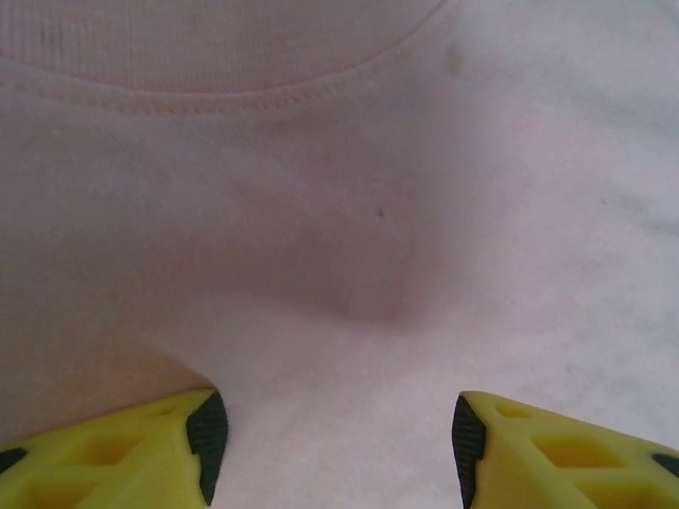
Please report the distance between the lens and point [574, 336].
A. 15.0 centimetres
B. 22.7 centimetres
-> A
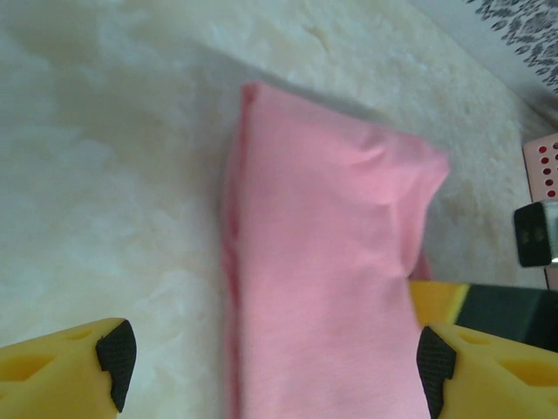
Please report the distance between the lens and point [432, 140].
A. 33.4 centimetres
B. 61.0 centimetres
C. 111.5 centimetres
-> A
